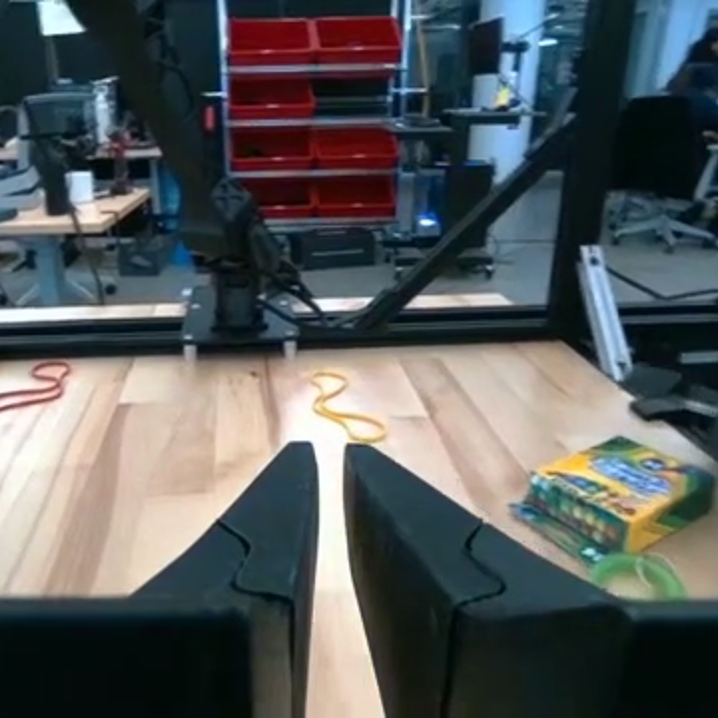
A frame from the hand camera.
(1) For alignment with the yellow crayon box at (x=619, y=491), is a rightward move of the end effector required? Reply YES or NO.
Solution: YES
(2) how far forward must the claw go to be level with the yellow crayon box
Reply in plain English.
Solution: About 257 mm.
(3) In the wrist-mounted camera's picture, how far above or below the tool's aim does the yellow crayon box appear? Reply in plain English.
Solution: Go 158 mm down.
